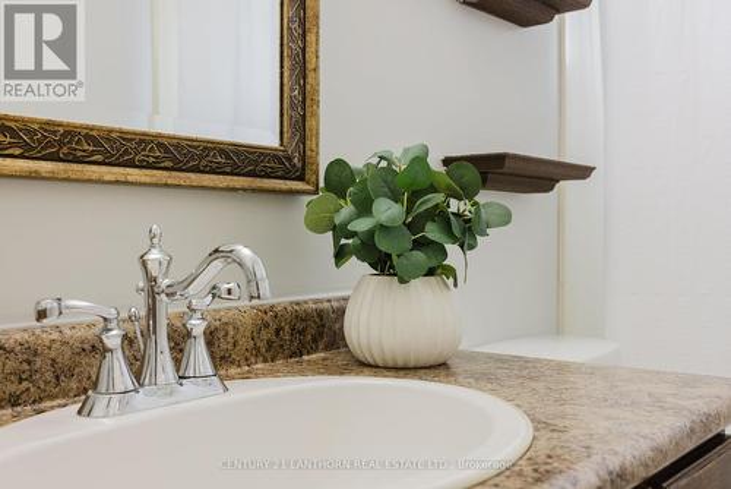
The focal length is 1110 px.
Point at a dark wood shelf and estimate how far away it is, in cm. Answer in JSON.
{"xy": [522, 172], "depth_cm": 169.2}
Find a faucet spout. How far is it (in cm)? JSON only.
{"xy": [215, 268], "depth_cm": 108.6}
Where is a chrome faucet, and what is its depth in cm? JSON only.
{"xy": [155, 331], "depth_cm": 109.7}
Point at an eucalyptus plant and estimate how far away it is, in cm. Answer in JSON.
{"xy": [402, 213], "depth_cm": 122.6}
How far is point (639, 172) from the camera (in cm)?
188.6
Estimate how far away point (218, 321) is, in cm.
122.3
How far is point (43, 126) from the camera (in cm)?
111.7
